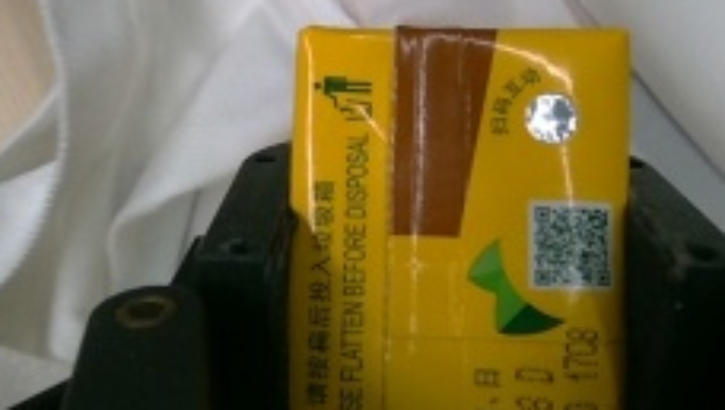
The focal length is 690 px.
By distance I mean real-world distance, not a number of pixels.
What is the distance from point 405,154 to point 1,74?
0.177m

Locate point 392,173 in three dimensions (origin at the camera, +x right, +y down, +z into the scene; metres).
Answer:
(0.003, -0.004, 0.077)

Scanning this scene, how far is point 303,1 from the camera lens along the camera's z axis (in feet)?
0.602

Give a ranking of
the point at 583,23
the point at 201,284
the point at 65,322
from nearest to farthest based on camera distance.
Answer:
the point at 201,284
the point at 65,322
the point at 583,23

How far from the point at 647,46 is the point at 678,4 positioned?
0.045ft

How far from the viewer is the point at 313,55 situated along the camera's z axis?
80 mm

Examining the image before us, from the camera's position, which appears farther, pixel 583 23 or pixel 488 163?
pixel 583 23

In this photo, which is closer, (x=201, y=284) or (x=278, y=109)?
(x=201, y=284)

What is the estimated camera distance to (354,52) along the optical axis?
7.9 cm

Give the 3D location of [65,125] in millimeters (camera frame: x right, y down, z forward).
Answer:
(-62, -17, 143)

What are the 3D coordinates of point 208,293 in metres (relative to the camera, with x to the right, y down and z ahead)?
(-0.015, 0.009, 0.071)

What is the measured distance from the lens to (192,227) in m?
0.191

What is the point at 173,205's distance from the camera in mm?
180

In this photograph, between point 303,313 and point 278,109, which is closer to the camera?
point 303,313

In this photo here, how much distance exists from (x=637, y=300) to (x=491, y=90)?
1.10 inches

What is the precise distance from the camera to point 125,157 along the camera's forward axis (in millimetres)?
170

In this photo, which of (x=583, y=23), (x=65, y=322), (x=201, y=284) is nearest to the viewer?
(x=201, y=284)

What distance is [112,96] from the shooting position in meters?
0.156

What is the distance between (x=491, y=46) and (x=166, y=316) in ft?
0.148

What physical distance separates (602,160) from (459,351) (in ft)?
0.087

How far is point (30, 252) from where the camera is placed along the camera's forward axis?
0.509 ft

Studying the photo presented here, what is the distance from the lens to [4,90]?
0.681ft
